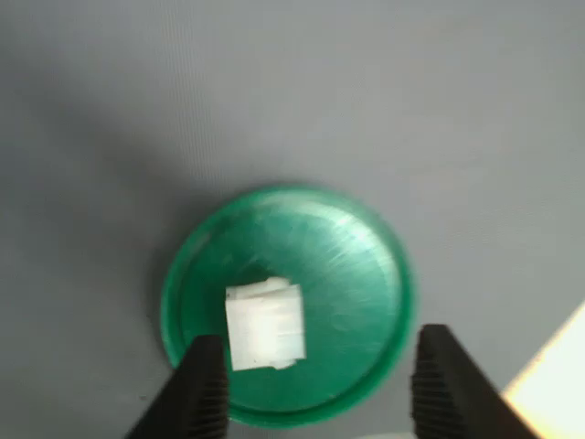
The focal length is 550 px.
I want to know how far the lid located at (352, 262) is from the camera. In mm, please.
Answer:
191 millimeters
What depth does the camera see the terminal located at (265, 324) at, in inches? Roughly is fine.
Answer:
7 inches
